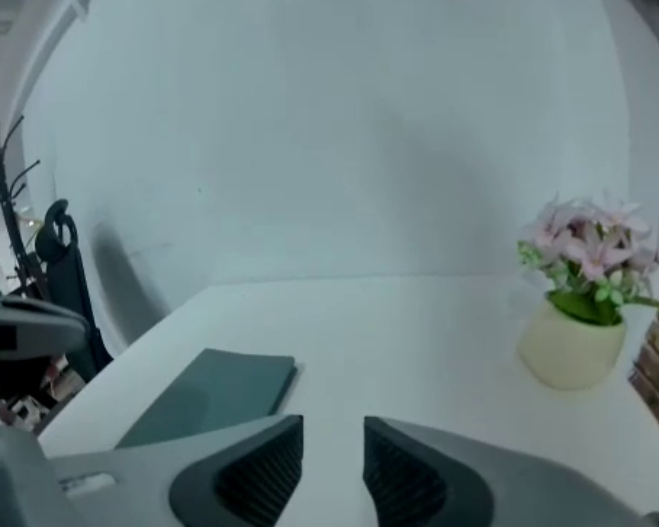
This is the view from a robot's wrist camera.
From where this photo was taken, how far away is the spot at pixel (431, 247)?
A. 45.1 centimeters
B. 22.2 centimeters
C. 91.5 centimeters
A
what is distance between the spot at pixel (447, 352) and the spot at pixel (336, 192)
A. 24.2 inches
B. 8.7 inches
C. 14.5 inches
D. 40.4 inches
C
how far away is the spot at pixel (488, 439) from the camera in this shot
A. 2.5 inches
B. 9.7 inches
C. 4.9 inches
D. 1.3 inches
C
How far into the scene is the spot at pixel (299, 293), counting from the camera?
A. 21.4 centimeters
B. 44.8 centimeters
B
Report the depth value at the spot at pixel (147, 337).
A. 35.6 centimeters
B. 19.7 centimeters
A
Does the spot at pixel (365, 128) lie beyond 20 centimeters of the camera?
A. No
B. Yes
B
